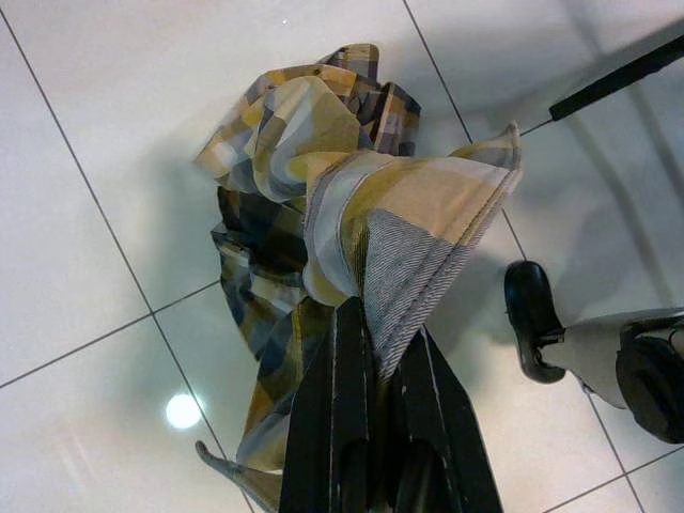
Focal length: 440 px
Q1. Tell me the distance between the camera and the spot at pixel 139,64. Use inches. Answer in a sentence.
A1. It's about 26.8 inches away.

Q2. I wonder if the spot at pixel 378,364 is further away from the camera than the spot at pixel 589,50.
A2. No

Q3. Which is the more faraway one, the spot at pixel 302,417 or the spot at pixel 120,128? Answer in a sentence.
A3. My answer is the spot at pixel 120,128.

Q4. Tell me how far into the scene the spot at pixel 180,310 sits, measured from the camera. Use inches. Tell me briefly.
A4. Depth: 27.9 inches.

Q5. What's the depth of the spot at pixel 438,33 in this frame? Use inches. Answer in a sentence.
A5. Its depth is about 27.0 inches.

